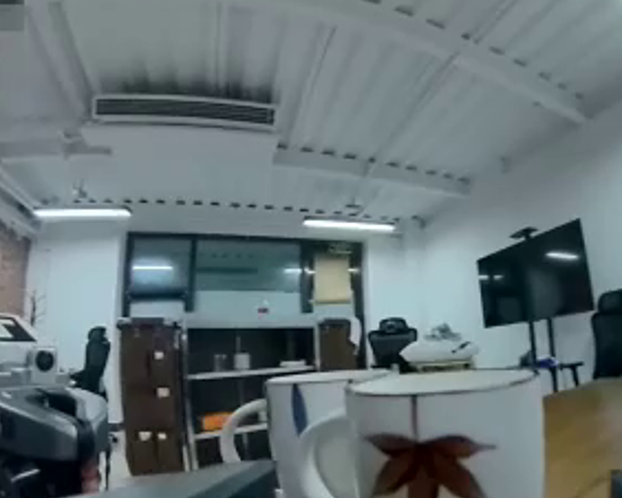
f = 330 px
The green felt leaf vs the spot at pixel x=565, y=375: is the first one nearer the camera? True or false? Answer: No green felt leaf in view, so I can't say.
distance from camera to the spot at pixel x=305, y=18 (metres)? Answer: ~2.18 m
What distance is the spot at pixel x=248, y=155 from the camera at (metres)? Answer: ~3.19 m
